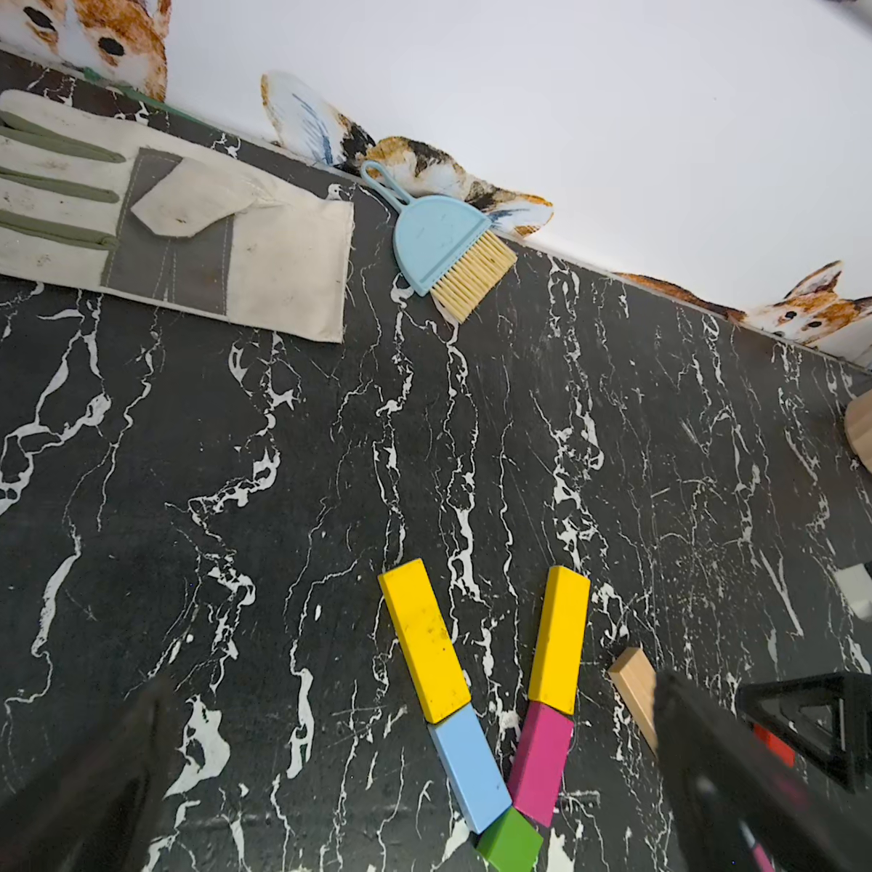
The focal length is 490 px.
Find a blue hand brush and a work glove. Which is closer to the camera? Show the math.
Blue hand brush: pixel (456, 259), depth: about 44.0 cm
Work glove: pixel (107, 207), depth: about 33.3 cm
Compare the depths: 33.3 < 44.0
Closer to the camera: work glove
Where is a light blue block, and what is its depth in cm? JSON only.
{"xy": [480, 791], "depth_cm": 29.2}
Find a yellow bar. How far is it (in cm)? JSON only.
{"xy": [413, 607], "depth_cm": 31.5}
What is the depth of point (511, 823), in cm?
29.2
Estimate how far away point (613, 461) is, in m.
0.44
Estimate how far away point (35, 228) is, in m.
0.31
